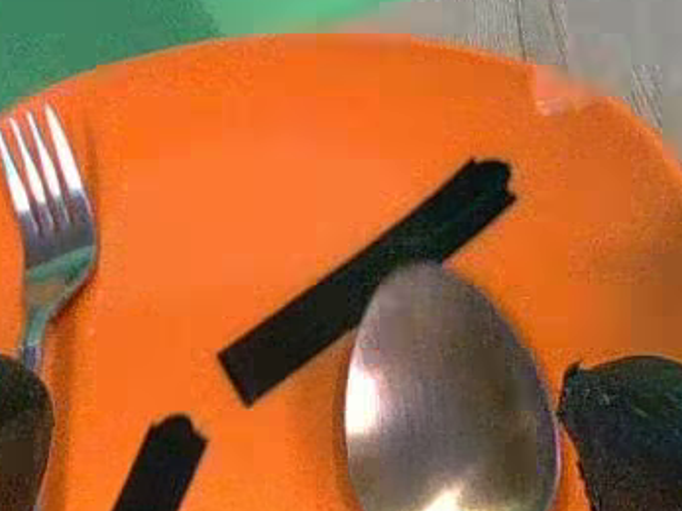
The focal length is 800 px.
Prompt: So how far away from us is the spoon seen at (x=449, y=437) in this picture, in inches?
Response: I'd say 6.4 in.

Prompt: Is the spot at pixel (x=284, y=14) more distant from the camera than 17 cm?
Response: Yes.

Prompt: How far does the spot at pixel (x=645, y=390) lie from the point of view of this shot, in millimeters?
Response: Estimated at 87 mm.

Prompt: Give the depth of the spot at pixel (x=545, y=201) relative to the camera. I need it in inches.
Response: 7.7 in.

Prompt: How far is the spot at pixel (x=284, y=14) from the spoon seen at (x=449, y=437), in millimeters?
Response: About 216 mm apart.

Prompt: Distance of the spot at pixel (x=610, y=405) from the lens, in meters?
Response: About 0.091 m.

